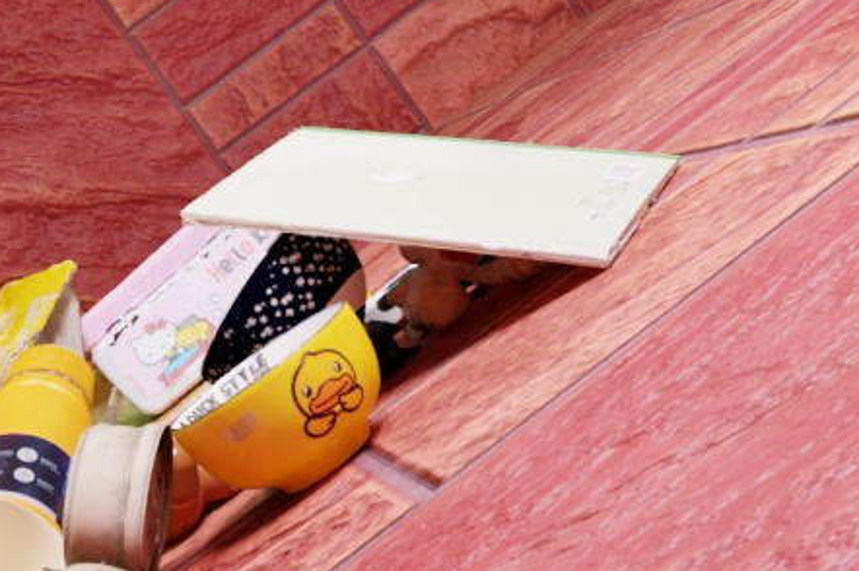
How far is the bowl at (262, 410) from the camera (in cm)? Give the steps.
Edge pixels: (193, 460), (371, 341)
Physical size ≈ 11.5 cm
Size in pixels = √((371 − 193)² + (460 − 341)²) = 214 px
Focal length ≈ 1780 px
Distance = focal length × physical size ÷ size in pixels = 1780 × 11.5 ÷ 214 = 95.7 cm
